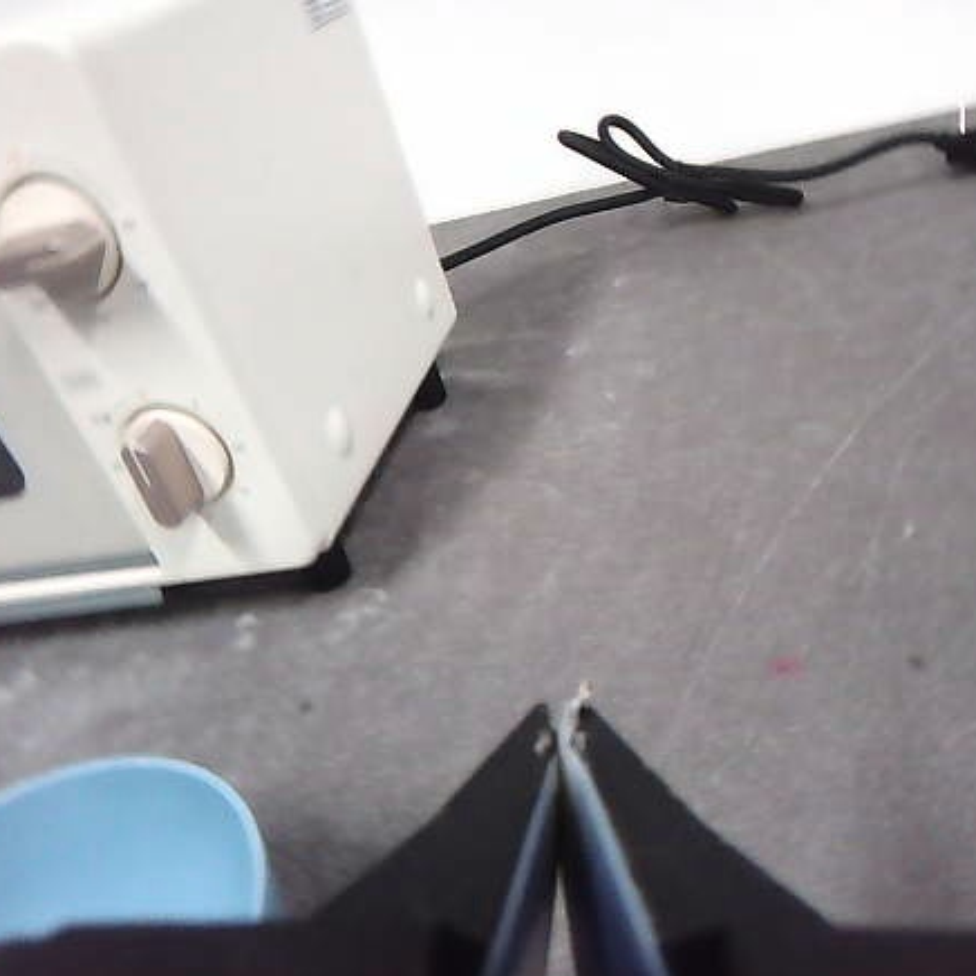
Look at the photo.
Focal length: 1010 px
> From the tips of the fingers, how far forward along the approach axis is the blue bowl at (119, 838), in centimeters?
That'd be 10.5 cm.
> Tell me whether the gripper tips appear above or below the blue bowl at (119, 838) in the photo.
In the photo, the gripper tips are above the blue bowl at (119, 838).
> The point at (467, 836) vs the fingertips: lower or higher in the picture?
The point at (467, 836) is lower in the picture.
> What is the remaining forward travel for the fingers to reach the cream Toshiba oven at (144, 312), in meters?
0.193 m along the approach axis.
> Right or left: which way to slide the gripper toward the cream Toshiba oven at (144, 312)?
Going by the photo, left.
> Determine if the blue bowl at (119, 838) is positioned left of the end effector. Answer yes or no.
Yes.
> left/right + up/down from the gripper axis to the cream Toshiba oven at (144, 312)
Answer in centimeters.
It's 12.5 cm left and 2.4 cm up.
